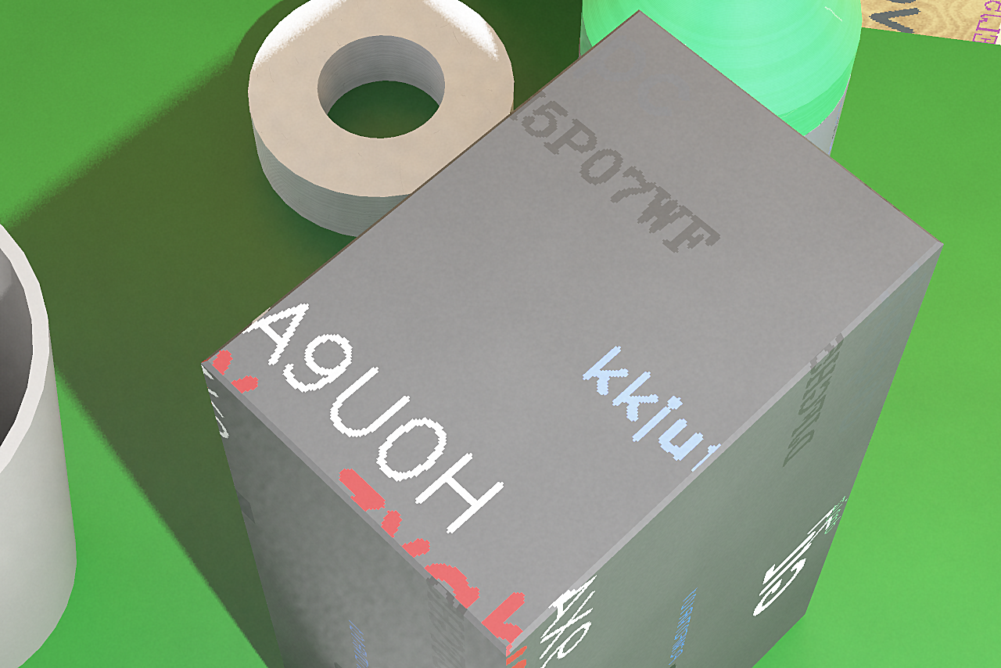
Give me the range from the camera to the box at (x=575, y=386). Roughly is fine.
~11 inches
Give the depth of the surface at (x=292, y=659) relative to the camera. Roughly is fine.
~15 inches
How far into the scene is the surface at (x=400, y=655), counting from the camera? Roughly is fine.
~13 inches
How far away from the viewer does the surface at (x=226, y=51) sit? Roughly is fine.
~20 inches
Give an estimate of the distance between the surface at (x=292, y=659) and the box at (x=575, y=386). Roughly is fine.
~5 inches
What is the depth value of the surface at (x=536, y=322)? Roughly is fine.
~12 inches
The surface at (x=816, y=490) — depth? Roughly is fine.
~14 inches
What is the direct line distance between the surface at (x=387, y=619) and the surface at (x=536, y=322)? Roughly is fine.
~2 inches
